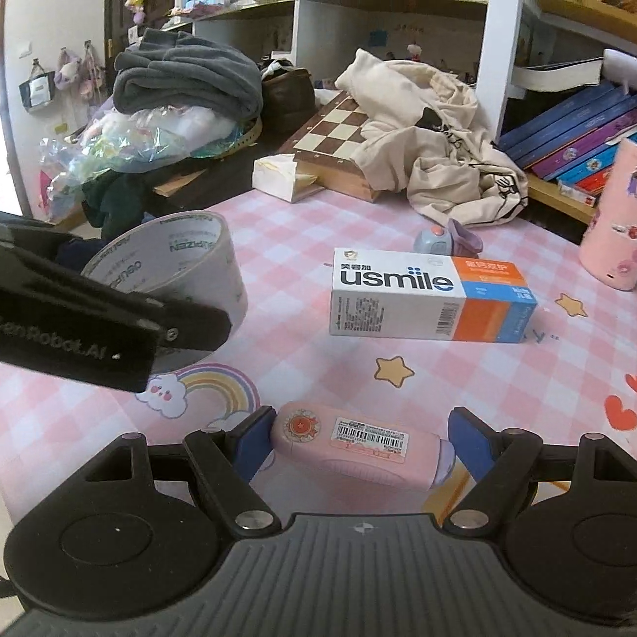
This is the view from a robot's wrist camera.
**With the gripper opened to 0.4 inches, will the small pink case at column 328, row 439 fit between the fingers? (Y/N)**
N.

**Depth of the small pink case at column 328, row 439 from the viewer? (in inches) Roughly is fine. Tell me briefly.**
Estimated at 5 inches.

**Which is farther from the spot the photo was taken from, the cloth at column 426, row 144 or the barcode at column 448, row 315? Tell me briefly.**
Looks like the cloth.

